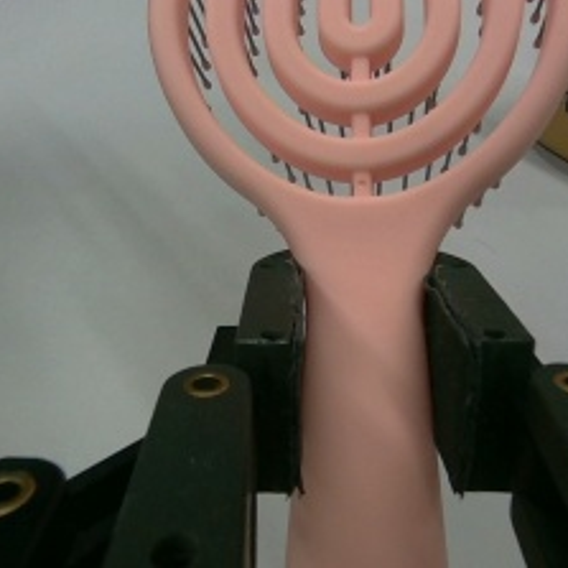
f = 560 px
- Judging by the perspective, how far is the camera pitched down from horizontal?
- 51°.
